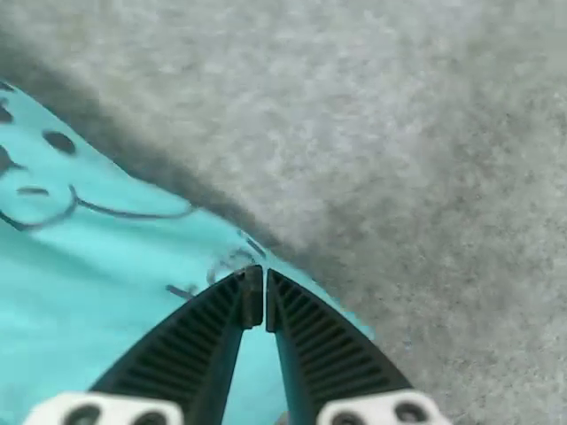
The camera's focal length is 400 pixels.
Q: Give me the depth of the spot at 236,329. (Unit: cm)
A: 11.1 centimeters
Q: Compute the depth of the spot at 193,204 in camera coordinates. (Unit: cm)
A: 17.0 centimeters
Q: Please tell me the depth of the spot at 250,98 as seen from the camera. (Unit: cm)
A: 16.5 centimeters
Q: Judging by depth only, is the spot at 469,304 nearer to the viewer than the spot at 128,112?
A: nope
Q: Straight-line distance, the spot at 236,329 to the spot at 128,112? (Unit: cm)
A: 9.9 centimeters
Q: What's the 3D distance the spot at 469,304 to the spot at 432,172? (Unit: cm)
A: 7.3 centimeters
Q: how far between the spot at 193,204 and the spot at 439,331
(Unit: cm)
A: 13.9 centimeters
